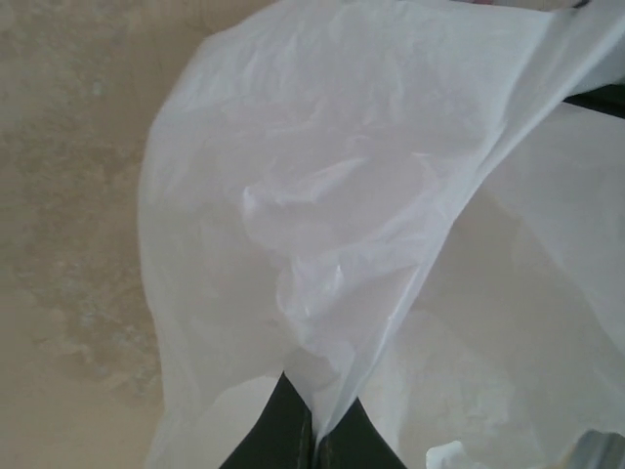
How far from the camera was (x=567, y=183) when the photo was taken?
0.297 meters

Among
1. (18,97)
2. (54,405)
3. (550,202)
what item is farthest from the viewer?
(18,97)

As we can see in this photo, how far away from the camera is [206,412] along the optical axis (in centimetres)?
27.7

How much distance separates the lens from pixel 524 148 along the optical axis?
0.306 meters

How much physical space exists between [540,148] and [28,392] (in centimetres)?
42.3

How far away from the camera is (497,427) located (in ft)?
0.878

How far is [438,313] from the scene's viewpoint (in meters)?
0.294

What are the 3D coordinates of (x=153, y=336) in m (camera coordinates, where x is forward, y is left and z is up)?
(0.294, 0.120, -0.081)

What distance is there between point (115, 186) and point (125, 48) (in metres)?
0.154

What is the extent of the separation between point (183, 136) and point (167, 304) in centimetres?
15.4

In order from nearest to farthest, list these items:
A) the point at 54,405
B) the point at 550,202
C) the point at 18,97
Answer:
1. the point at 54,405
2. the point at 550,202
3. the point at 18,97

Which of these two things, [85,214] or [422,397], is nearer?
[422,397]

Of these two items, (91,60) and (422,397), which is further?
(91,60)

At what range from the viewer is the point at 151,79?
0.372m

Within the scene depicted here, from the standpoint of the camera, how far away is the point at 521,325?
0.285 meters

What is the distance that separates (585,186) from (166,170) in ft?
1.135

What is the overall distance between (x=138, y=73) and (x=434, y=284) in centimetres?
33.8

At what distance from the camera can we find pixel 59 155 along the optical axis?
0.322 m

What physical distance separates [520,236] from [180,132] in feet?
1.005

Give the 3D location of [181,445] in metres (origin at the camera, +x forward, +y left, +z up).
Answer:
(0.273, 0.092, -0.154)

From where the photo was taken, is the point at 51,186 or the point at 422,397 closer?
the point at 422,397

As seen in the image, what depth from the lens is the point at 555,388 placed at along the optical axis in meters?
0.269

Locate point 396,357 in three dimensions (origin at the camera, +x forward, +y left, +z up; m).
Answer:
(0.282, -0.066, -0.093)
